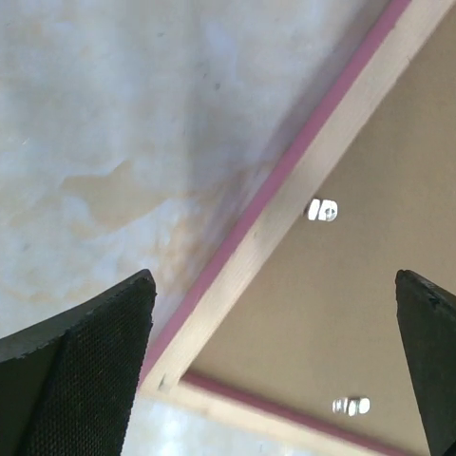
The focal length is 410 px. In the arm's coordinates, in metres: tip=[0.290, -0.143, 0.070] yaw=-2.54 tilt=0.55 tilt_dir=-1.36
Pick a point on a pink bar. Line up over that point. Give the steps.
Pink bar: pixel (192, 379)
Spot straight below the gripper: (249, 228)
Error right in the picture: about -0.034 m
Error up in the picture: about -0.086 m
Picture right, in the arm's axes = (cos(yaw), sin(yaw)) = (cos(-2.54), sin(-2.54)) = (-0.824, -0.566)
Picture up, in the arm's axes = (-sin(yaw), cos(yaw)) = (0.566, -0.824)
Move = error right * picture right + error up * picture up = -0.034 * (-0.824, -0.566) + (-0.086) * (0.566, -0.824) = (-0.021, 0.090) m
Goal = tip + move = (0.290, -0.143) + (-0.021, 0.090) = (0.269, -0.053) m
Length of the move = sqrt((-0.021)^2 + 0.090^2) = 0.092 m
Already lined up (within 0.02 m)? 0.092 >= 0.02, so no
